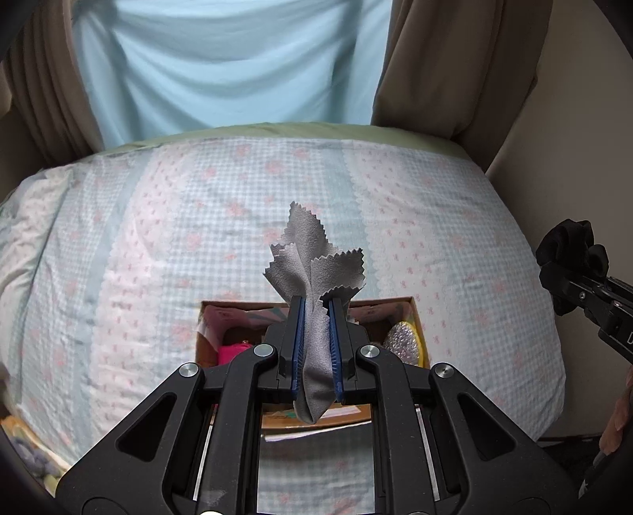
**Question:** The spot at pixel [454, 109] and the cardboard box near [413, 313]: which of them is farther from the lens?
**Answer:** the spot at pixel [454, 109]

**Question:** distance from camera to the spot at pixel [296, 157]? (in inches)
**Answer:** 24.7 in

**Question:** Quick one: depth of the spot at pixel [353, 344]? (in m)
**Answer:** 0.087 m

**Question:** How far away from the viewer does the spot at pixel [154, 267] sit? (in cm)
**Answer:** 42.9 cm

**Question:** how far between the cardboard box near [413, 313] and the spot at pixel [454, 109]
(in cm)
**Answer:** 76.3 cm

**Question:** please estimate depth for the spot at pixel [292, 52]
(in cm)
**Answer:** 69.0 cm

